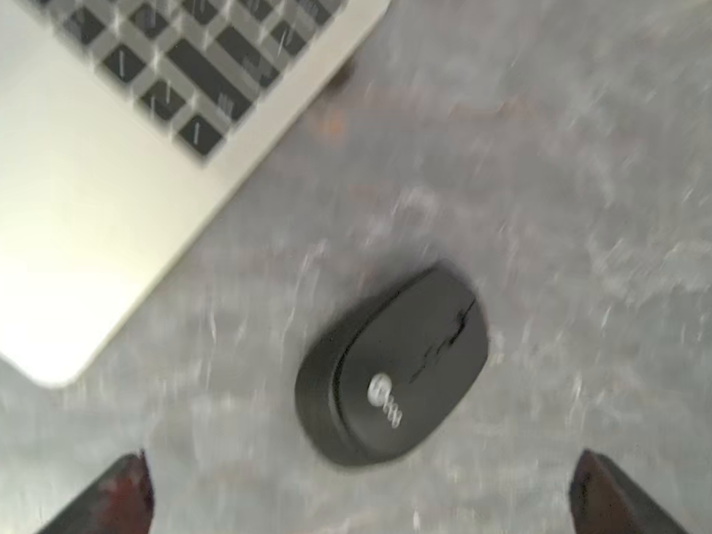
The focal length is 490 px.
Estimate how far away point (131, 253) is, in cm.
19.4
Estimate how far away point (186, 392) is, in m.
0.20
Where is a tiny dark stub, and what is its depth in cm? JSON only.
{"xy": [339, 76], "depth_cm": 23.3}
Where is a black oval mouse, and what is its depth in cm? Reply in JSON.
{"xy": [393, 366], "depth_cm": 20.8}
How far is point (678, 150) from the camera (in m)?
0.32
